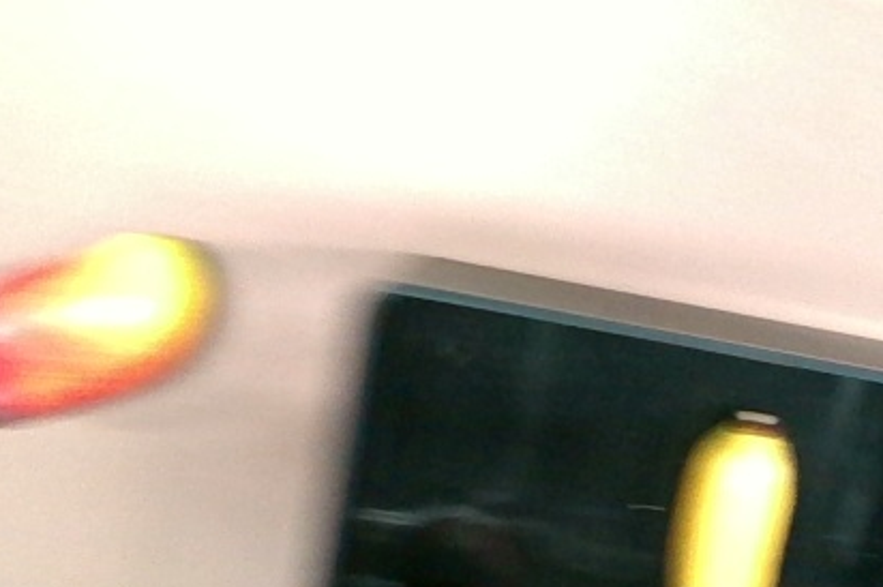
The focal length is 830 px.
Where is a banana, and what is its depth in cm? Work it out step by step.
Pixel: (738, 489)
Endpoints: (667, 550), (785, 549)
Apparent size = √((785 - 667)² + (550 - 549)²) = 118 px
True size ≈ 5.9 cm
Depth = focal length · true size / apparent size = 830 · 5.9 / 118 = 41.5 cm
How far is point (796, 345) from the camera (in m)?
0.37
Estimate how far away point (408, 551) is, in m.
0.41
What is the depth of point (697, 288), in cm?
37.9
